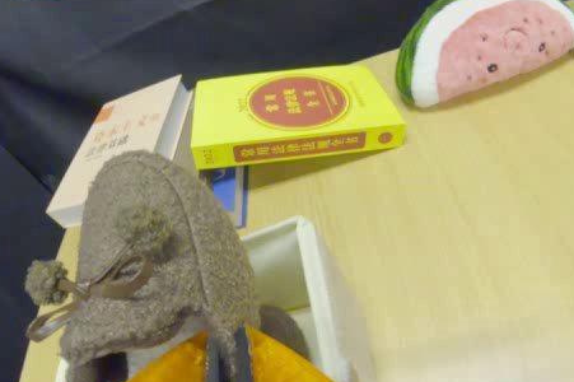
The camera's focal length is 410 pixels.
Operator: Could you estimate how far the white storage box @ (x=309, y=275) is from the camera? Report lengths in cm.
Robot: Roughly 24.2 centimetres from the viewpoint.
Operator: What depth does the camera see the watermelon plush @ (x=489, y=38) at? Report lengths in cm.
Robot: Somewhere near 45.6 centimetres.
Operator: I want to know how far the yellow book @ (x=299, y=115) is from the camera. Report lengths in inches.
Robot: 20.5 inches from the camera.
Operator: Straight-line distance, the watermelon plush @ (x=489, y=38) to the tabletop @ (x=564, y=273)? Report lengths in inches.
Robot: Close to 13.8 inches.
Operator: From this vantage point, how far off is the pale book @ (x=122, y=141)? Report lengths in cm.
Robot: 58.3 centimetres.
